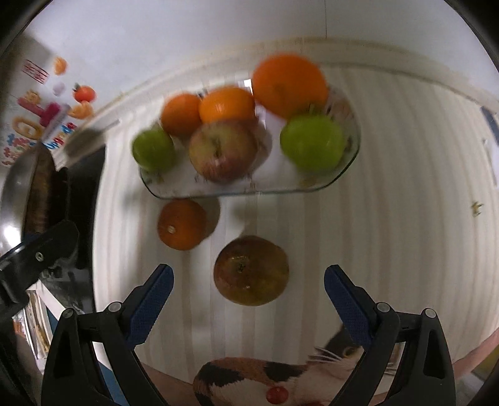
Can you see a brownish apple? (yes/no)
Yes.
